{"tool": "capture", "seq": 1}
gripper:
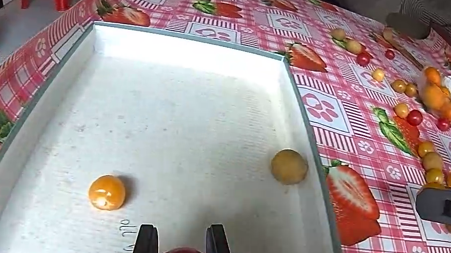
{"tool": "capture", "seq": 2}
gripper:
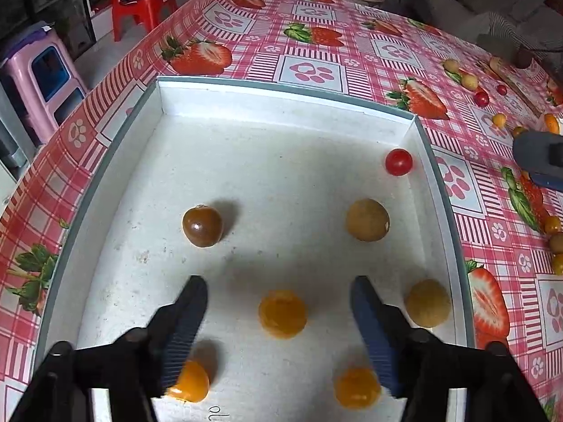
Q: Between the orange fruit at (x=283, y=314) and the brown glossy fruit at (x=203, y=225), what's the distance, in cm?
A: 5.9 centimeters
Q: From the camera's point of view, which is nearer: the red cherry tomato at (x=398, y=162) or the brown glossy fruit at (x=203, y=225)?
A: the brown glossy fruit
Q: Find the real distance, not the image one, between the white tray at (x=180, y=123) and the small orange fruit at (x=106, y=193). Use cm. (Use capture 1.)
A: 10.0 centimeters
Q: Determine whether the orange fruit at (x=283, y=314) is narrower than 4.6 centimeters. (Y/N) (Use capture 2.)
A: Y
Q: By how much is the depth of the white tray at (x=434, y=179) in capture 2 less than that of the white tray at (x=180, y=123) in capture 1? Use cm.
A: 8.8 centimeters
